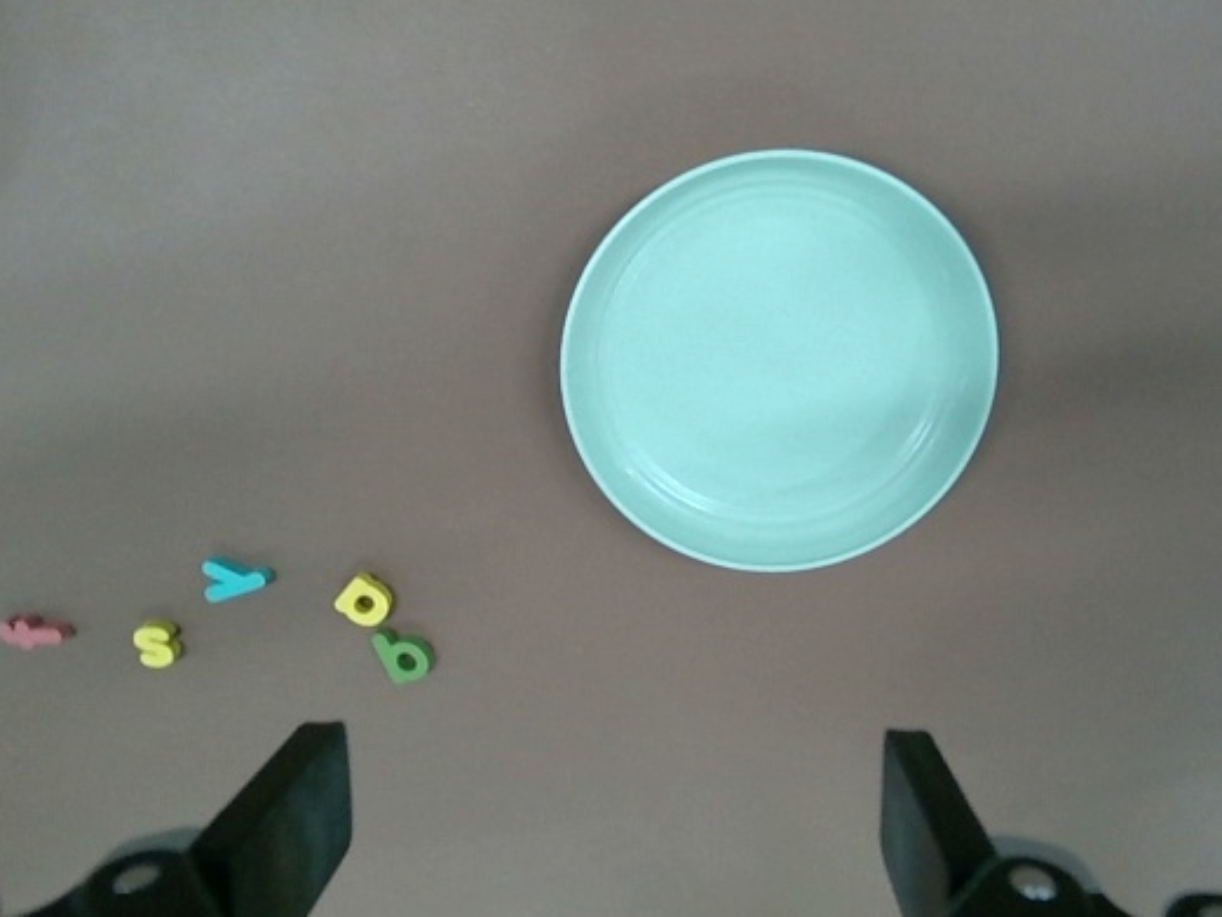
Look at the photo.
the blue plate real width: 0.196 metres
